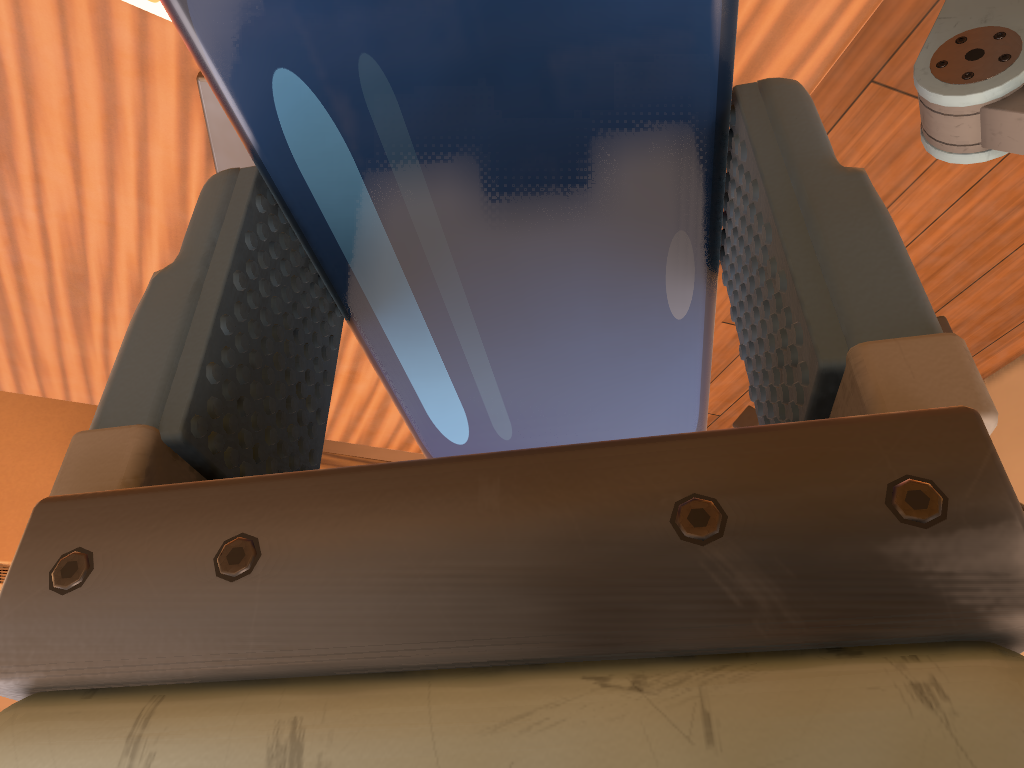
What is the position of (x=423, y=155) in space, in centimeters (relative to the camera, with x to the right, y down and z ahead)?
(-1.3, -3.5, 11.0)

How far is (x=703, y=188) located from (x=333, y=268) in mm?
65

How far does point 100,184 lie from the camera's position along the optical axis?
2.418 ft

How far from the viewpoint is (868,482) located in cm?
6.2

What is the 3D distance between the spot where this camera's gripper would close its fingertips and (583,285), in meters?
0.019

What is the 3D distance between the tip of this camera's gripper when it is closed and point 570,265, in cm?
1.4

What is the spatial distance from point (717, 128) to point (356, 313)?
73 millimetres

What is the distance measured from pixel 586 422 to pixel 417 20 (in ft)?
0.337

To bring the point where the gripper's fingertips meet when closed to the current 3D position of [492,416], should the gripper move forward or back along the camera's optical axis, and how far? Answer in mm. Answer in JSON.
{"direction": "forward", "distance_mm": 43}

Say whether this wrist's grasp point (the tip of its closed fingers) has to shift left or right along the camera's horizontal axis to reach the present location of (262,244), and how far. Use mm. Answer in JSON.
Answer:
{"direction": "left", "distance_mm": 39}

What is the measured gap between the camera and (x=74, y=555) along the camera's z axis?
7.2 centimetres

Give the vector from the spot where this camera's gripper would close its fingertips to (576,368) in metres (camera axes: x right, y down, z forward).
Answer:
(0.015, 0.027, 0.027)

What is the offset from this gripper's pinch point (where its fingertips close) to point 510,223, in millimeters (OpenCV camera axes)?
(1, 3, -7)

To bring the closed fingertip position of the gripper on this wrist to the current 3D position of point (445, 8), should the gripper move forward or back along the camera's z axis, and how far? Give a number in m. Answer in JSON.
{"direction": "back", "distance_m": 0.037}

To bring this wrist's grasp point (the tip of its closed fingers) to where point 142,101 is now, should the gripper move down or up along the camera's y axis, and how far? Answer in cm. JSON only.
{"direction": "up", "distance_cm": 22.8}

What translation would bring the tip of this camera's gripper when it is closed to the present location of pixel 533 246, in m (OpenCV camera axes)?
(0.004, 0.006, -0.003)

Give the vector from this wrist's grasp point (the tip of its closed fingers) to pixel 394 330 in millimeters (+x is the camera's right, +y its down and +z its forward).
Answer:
(-23, 19, 16)

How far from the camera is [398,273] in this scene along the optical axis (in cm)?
13.1

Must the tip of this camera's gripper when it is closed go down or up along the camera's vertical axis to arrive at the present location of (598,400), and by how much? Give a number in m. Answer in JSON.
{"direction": "down", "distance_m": 0.034}

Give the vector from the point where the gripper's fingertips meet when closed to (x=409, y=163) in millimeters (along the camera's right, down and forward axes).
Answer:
(-15, -4, -17)
